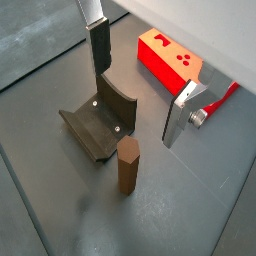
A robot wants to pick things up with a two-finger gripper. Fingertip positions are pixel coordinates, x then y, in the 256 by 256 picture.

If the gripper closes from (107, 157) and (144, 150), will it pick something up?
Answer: Yes

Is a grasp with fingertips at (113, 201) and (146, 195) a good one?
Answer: No

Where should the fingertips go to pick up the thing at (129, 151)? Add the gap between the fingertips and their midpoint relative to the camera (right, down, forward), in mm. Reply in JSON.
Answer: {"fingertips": [[110, 161], [145, 164]], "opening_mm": 53, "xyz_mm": [4, 39, 233]}

